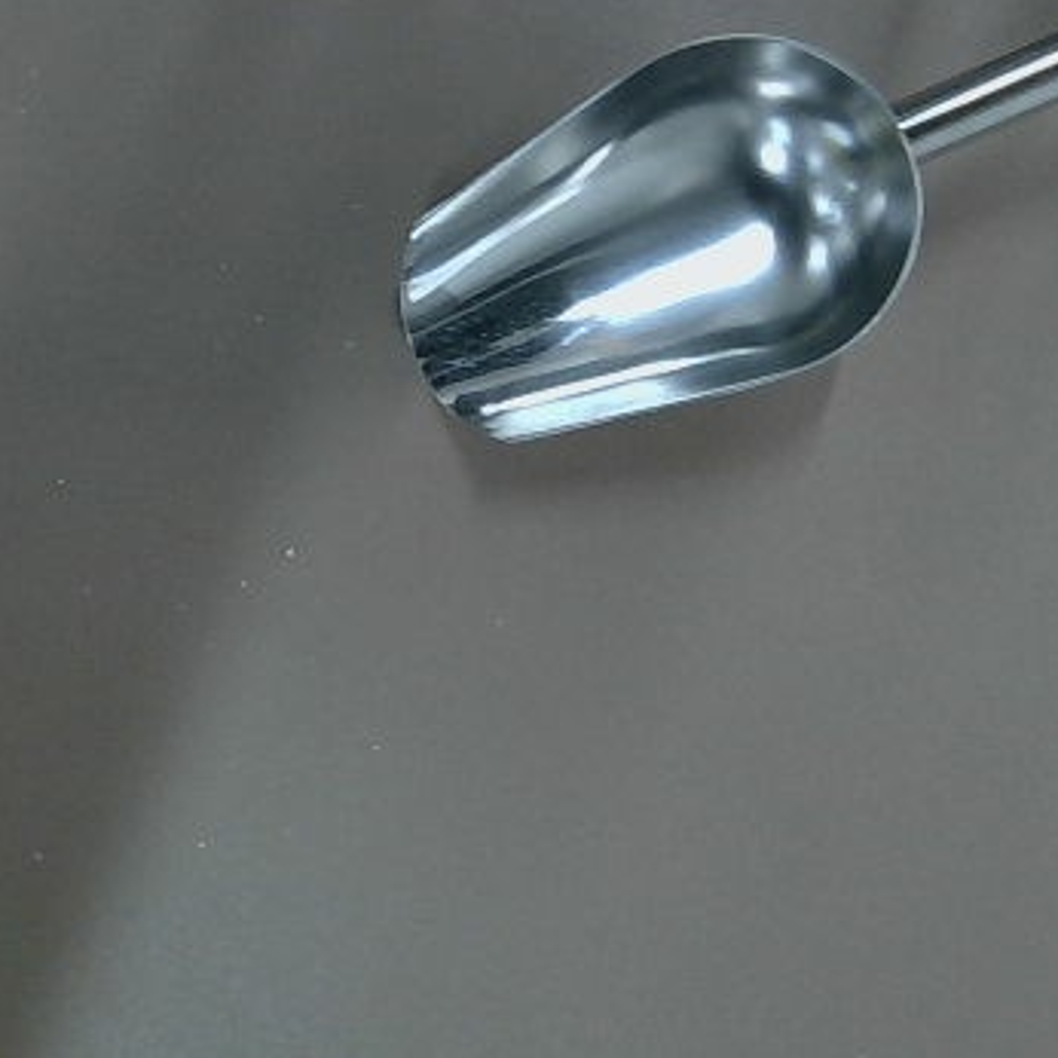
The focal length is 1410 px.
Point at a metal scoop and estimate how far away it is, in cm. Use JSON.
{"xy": [707, 227], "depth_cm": 40.8}
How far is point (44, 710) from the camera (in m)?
0.407
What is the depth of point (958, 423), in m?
0.427
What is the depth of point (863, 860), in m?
0.411
